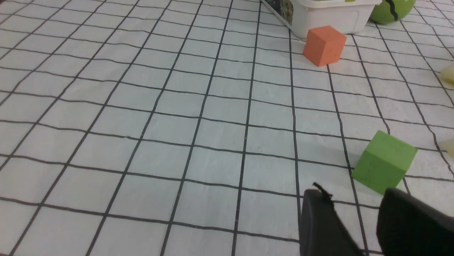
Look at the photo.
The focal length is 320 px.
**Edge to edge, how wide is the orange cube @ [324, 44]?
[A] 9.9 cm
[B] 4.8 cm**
[B]

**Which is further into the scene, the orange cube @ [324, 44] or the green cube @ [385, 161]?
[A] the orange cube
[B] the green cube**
[A]

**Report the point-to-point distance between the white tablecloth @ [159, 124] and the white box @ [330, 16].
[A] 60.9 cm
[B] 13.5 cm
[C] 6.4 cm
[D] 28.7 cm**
[D]

